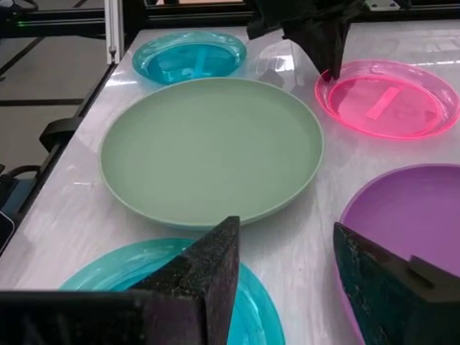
Across and up/down, how far is the teal plate at pixel (130, 263) from where the TCP is pointing (cm)? Number only. Count right and down as positive. [-9.6, 7.7]
Fingers closer to the purple plate at pixel (458, 216) or the translucent cyan plate at pixel (179, 57)? purple plate
How far does the TCP still need to travel forward to reach the level of the teal plate at pixel (130, 263) (cm)? Number only. 8.4
